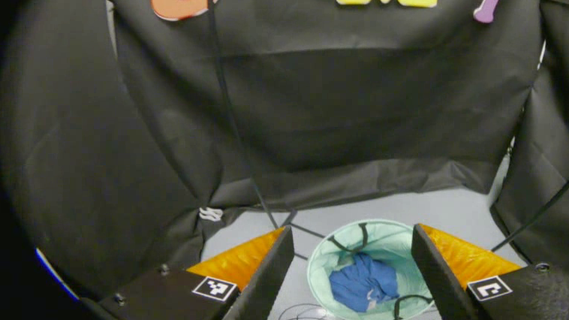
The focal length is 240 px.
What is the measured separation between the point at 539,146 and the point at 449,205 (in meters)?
0.699

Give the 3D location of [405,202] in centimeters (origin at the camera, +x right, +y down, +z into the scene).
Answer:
(70.9, 31.5, 129.9)

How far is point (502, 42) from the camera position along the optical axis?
0.483 meters

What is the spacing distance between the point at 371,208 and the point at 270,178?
62.5cm

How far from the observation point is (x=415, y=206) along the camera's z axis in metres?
1.267

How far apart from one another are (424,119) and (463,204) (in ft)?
2.634

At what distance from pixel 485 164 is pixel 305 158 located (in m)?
1.031

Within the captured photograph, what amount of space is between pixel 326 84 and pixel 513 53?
2.474 feet

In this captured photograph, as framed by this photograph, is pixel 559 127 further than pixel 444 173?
No

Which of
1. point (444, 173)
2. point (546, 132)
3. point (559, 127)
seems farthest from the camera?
point (444, 173)

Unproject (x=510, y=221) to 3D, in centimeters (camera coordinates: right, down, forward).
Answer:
(120.7, 48.3, 86.2)

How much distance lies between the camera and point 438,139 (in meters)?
0.966

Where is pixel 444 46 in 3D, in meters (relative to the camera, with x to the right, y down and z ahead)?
(0.529, -0.437, 0.594)

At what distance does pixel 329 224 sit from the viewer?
4.263ft

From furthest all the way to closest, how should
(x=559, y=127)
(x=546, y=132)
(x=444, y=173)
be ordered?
(x=444, y=173), (x=546, y=132), (x=559, y=127)

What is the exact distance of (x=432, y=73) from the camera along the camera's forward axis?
2.252 ft

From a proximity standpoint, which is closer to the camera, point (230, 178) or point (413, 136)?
point (413, 136)

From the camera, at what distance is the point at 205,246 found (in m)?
1.248

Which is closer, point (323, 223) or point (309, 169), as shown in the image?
point (309, 169)

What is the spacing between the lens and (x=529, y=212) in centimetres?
72.5

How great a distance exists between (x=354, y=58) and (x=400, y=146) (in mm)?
596

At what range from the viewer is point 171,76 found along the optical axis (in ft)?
2.413

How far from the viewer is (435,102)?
2.589ft
